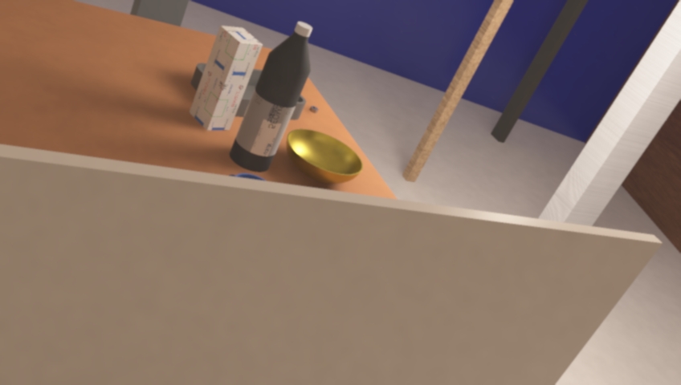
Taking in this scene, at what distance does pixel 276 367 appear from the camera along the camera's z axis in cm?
94.8

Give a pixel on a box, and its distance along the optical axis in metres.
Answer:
[225, 78], 1.529 metres

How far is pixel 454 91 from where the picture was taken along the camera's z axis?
10.607 ft

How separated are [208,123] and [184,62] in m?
0.33

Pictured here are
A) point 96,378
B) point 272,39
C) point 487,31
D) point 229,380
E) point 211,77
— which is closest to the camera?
point 96,378

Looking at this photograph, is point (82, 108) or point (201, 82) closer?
point (82, 108)

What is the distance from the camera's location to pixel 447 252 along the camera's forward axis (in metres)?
0.94

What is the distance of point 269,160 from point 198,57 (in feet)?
1.70

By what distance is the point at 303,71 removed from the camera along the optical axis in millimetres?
1424

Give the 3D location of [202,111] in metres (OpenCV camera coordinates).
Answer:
(-0.294, -0.172, 1.588)

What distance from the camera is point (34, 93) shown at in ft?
4.67

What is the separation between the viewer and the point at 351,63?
4576mm

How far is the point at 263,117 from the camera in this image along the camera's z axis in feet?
4.78

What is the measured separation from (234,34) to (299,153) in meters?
0.30

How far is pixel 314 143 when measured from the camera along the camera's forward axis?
5.522 ft

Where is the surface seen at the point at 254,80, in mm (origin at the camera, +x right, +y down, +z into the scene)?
(-216, -282, 1875)

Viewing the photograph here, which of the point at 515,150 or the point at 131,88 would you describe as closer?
the point at 131,88

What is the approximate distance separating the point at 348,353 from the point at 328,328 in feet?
0.22
